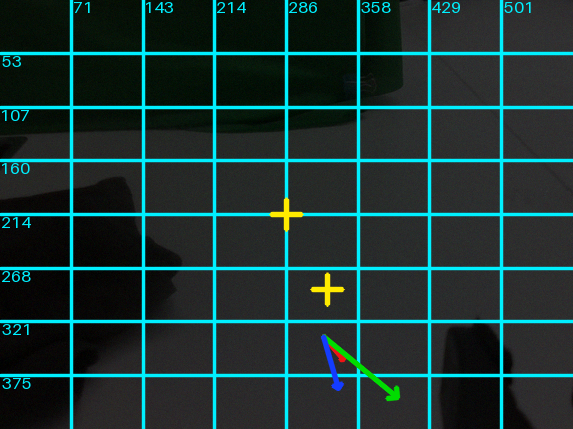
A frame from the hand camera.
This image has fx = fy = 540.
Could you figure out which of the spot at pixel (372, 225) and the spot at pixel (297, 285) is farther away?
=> spot at pixel (372, 225)
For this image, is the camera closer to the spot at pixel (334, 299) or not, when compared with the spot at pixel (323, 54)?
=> Yep
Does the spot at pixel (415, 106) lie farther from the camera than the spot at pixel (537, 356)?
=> Yep
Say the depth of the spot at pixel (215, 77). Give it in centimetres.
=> 61.7
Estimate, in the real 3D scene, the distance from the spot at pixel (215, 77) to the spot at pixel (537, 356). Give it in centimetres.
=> 44.9
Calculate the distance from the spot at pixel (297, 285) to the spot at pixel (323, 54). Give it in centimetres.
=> 33.4
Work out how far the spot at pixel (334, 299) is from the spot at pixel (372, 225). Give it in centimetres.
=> 9.6
